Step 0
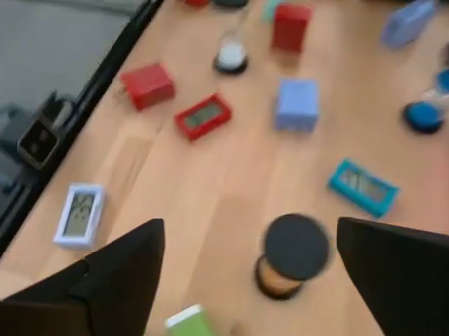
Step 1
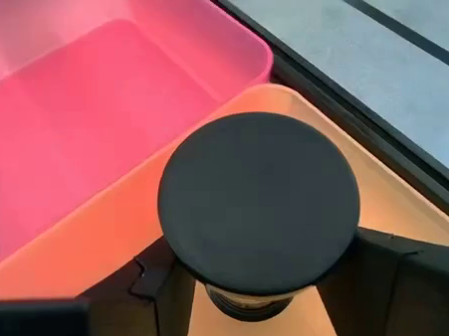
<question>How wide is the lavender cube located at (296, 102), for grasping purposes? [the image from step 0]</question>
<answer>4.8 cm</answer>
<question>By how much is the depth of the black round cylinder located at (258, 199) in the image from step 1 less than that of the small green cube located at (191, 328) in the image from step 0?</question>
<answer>18.0 cm</answer>
